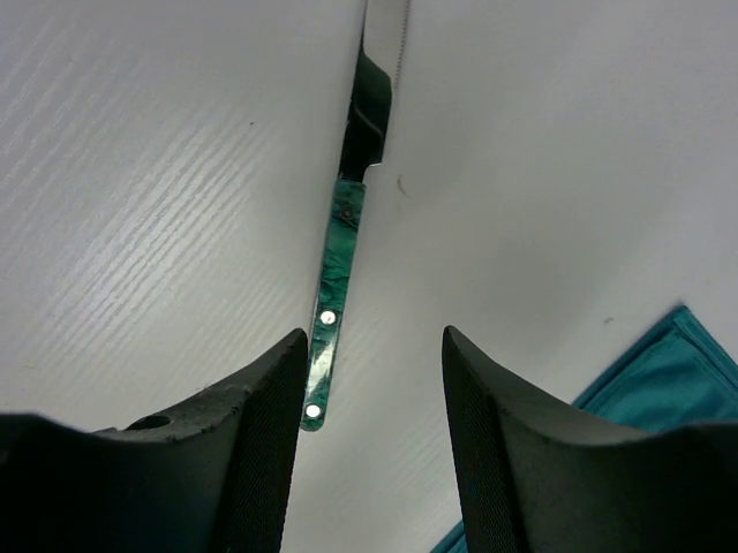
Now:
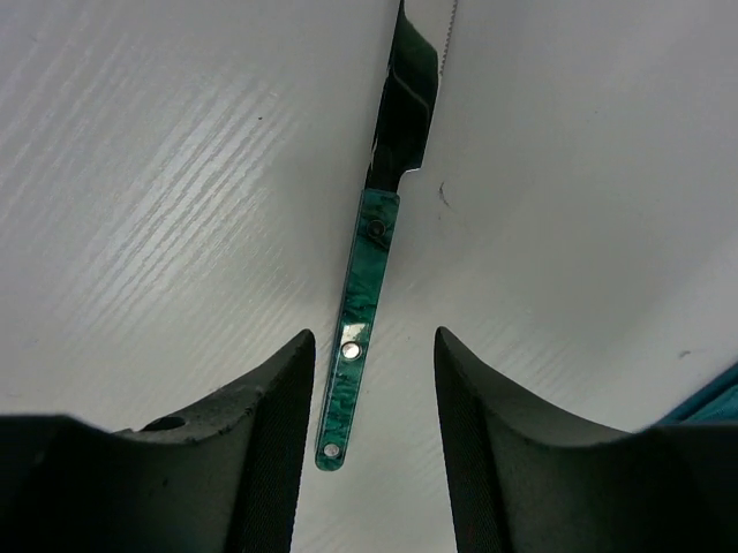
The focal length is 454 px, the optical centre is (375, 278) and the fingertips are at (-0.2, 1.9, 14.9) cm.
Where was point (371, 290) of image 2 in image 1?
[344, 264]
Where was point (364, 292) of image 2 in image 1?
[338, 266]
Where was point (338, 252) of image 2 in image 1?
[315, 234]
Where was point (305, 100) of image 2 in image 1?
[287, 110]
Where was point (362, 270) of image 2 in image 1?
[336, 246]
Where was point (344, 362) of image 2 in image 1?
[322, 328]
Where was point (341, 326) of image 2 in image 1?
[319, 296]
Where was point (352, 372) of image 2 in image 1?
[329, 337]
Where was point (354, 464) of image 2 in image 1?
[333, 422]
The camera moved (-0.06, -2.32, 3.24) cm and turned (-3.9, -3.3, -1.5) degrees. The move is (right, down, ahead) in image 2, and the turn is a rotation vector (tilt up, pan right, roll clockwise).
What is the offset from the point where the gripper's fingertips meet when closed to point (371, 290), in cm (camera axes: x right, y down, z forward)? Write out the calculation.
Same point in image 1: (344, 264)
Lens distortion: small
Without the rotation = (344, 264) rotated by (3.9, 3.3, 1.5) degrees = (371, 233)
Shift in y = 233 - 290 = -57 px
Pixels from centre = 233 - 278 = -45 px
Depth = (focal length * move down - pixels from centre * move ahead) / shift = (454 * (-2.32) - (-45) * 3.24) / (-57) = (-1053.28 - (-145.8)) / (-57) = -907.48 / (-57) = 15.9 cm
Right of the camera = (x - centre x) * depth / focal length = (371 - 375) * 15.9 / 454 = -0.1 cm
Down from the camera = (y - centre y) * depth / focal length = (290 - 278) * 15.9 / 454 = 0.4 cm
From the fingertips = (right, down, depth) - fingertips = (-0.1, 0.4, 15.9) - (-0.2, 1.9, 14.9) = (0.1, -1.5, 1.0) cm
Between the fingers? no
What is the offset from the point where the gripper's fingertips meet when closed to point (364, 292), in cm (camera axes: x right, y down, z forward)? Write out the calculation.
Same point in image 1: (338, 266)
Lens distortion: small
Without the rotation = (338, 266) rotated by (3.9, 3.3, 1.5) degrees = (365, 234)
Shift in y = 234 - 292 = -58 px
Pixels from centre = 234 - 278 = -44 px
Depth = (focal length * move down - pixels from centre * move ahead) / shift = (454 * (-2.32) - (-44) * 3.24) / (-58) = (-1053.28 - (-142.56)) / (-58) = -910.72 / (-58) = 15.7 cm
Right of the camera = (x - centre x) * depth / focal length = (364 - 375) * 15.7 / 454 = -0.4 cm
Down from the camera = (y - centre y) * depth / focal length = (292 - 278) * 15.7 / 454 = 0.5 cm
From the fingertips = (right, down, depth) - fingertips = (-0.4, 0.5, 15.7) - (-0.2, 1.9, 14.9) = (-0.2, -1.4, 0.8) cm
Between the fingers? no
